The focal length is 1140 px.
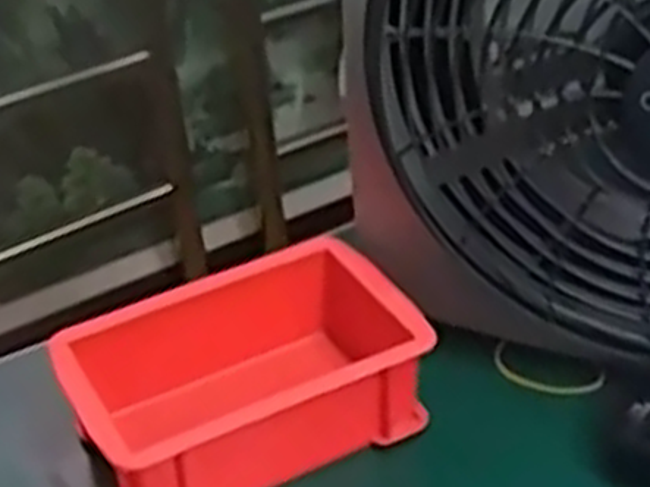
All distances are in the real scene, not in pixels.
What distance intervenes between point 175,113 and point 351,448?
3.630ft

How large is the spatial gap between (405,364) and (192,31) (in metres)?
1.133

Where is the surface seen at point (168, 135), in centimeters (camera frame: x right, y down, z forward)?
(-21.7, -14.9, 158.0)

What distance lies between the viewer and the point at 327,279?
558 mm

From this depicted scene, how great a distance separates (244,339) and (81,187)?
1.090m

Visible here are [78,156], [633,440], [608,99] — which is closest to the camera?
[608,99]

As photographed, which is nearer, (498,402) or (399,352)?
(399,352)

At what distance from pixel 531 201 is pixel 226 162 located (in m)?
1.181

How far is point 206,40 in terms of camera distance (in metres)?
1.576

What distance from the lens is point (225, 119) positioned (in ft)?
5.255

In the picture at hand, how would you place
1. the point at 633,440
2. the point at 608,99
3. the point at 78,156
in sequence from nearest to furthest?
the point at 608,99 → the point at 633,440 → the point at 78,156

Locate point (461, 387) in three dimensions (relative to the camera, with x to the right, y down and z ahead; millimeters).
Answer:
(64, 68, 536)

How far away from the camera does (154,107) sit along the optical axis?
1532 mm

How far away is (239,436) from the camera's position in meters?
0.459

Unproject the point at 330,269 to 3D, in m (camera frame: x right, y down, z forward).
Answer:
(0.003, 0.013, 0.555)

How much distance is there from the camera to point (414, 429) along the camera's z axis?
0.512 m

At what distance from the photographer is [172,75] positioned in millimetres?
1537

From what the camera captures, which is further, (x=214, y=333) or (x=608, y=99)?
(x=214, y=333)

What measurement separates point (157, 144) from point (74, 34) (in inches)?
7.30

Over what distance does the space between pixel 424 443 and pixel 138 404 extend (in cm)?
13.8

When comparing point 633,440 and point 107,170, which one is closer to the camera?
point 633,440

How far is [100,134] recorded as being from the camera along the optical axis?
5.030 ft

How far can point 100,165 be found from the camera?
5.213 ft
